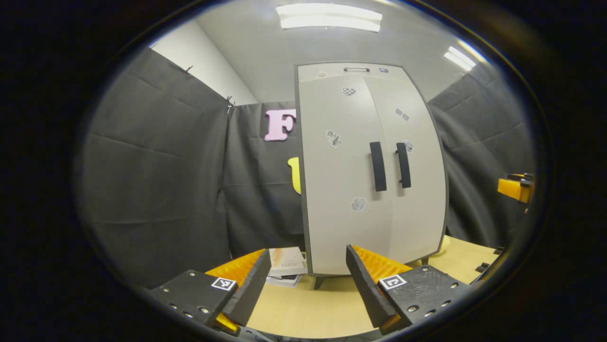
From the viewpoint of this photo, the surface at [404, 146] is 385 mm away.
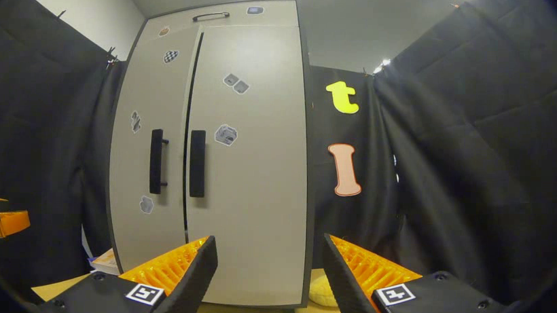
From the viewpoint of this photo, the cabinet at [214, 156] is 447 mm away.
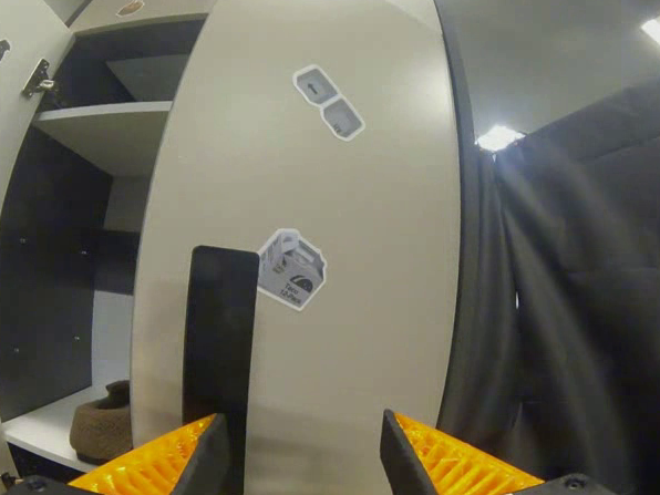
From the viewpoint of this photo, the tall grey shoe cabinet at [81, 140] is 395 mm away.
